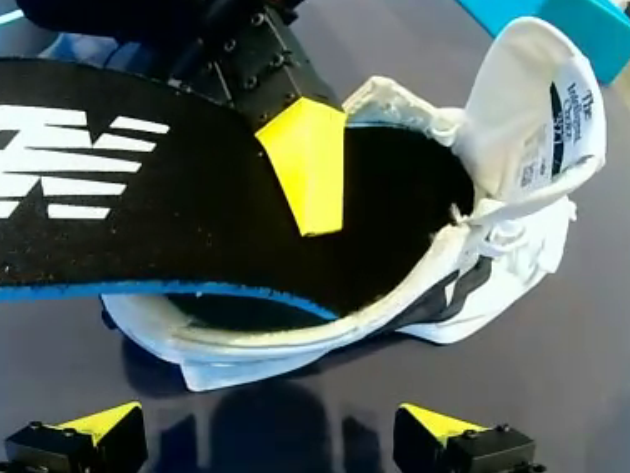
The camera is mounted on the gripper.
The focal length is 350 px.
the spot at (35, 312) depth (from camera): 7.1 inches
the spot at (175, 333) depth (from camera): 4.0 inches
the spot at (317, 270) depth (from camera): 4.0 inches
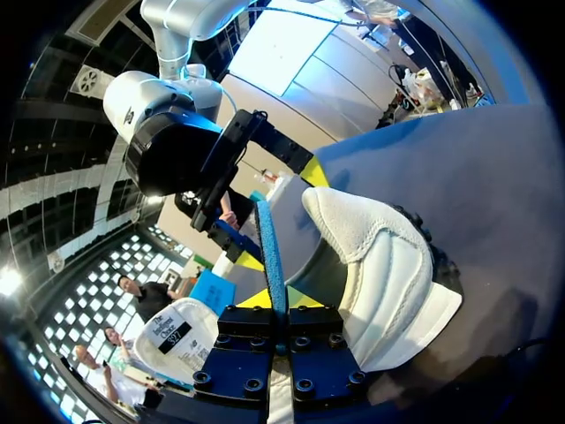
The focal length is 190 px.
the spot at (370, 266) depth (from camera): 3.0 inches
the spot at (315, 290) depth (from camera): 5.0 inches
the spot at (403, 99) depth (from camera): 63.1 inches
